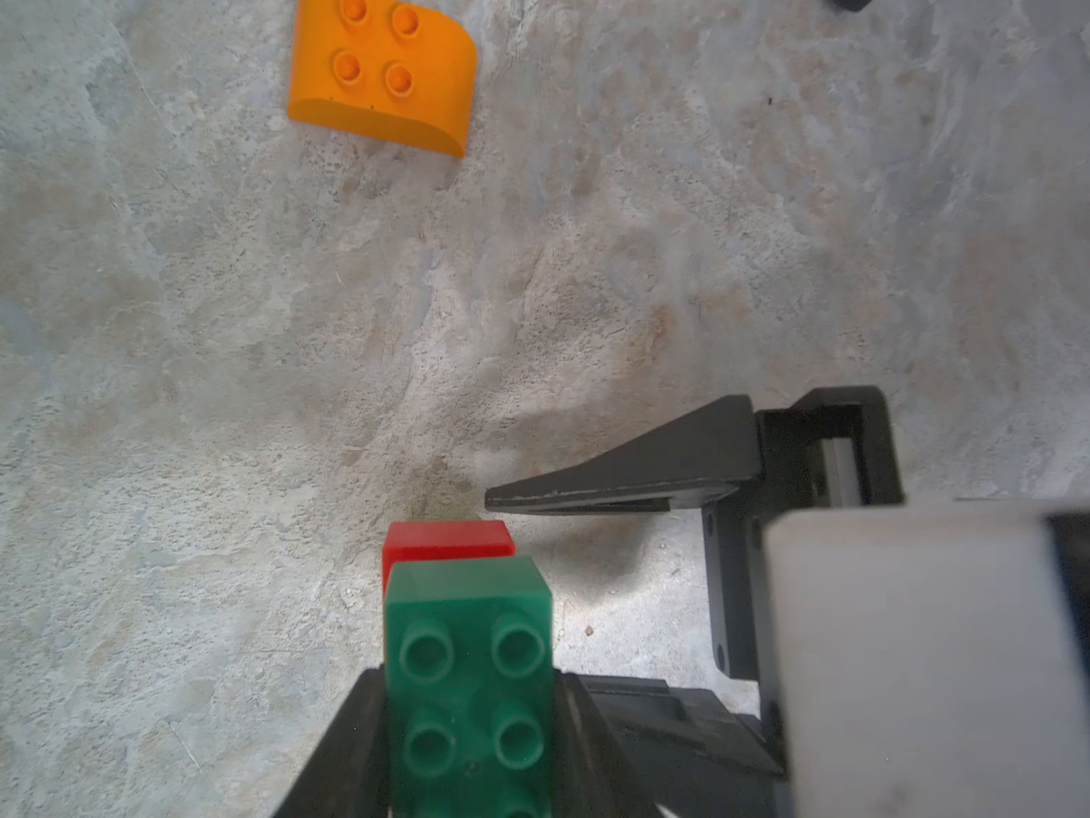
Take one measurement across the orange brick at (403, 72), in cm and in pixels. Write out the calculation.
Actual size: about 5.8 cm
Edges: (293, 49), (474, 88)
Size in the image = sqrt((474 - 293)^2 + (88 - 49)^2) = 185 px
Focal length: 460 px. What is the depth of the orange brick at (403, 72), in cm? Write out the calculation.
Depth = focal length * actual size / size in the image = 460 * 5.8 / 185 = 14.4 cm
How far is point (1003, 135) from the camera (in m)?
0.186
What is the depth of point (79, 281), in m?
0.152
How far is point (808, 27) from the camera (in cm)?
17.1
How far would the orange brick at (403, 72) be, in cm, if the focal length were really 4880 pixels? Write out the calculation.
Depth = focal length * actual size / size in the image = 4880 * 5.8 / 185 = 153.0 cm
